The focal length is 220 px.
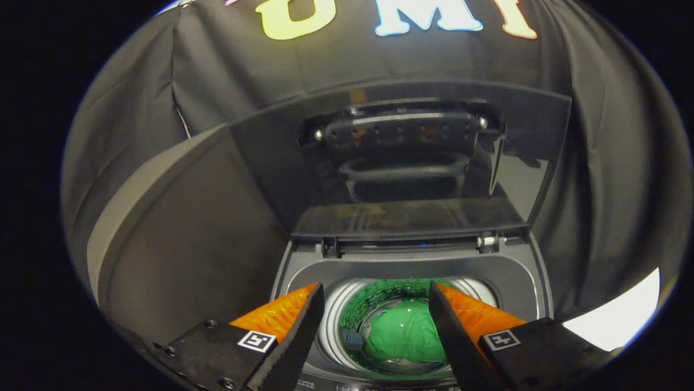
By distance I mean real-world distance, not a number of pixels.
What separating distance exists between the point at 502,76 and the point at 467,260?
726 millimetres

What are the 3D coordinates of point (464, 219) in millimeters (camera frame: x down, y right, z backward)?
(34, 142, -235)

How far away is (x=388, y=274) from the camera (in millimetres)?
295

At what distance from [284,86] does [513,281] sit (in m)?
0.883

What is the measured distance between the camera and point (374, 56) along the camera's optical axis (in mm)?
568

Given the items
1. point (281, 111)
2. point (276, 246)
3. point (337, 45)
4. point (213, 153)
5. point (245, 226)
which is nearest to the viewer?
point (281, 111)

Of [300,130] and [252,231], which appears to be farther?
[252,231]

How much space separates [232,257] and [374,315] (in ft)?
0.764

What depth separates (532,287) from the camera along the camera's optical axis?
0.165 meters

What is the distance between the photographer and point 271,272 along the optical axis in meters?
0.309

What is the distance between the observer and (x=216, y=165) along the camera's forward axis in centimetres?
23.4

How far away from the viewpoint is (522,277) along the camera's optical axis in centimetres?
18.8

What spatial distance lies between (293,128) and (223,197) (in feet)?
0.441

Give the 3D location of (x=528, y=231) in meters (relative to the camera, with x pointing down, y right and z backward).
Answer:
(0.055, 0.242, -0.214)

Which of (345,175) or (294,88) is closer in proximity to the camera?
(345,175)

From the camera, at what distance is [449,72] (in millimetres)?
539

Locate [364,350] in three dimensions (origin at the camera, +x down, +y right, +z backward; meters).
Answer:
(0.264, 0.015, -0.244)

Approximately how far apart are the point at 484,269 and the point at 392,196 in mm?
178

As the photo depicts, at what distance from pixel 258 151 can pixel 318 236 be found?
0.157 m

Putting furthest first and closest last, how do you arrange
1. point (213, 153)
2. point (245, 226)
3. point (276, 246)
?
point (276, 246) > point (245, 226) > point (213, 153)

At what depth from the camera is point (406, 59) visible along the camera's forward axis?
1.807 feet

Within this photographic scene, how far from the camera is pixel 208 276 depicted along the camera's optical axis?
20.5 cm

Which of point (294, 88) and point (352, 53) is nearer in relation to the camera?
point (352, 53)
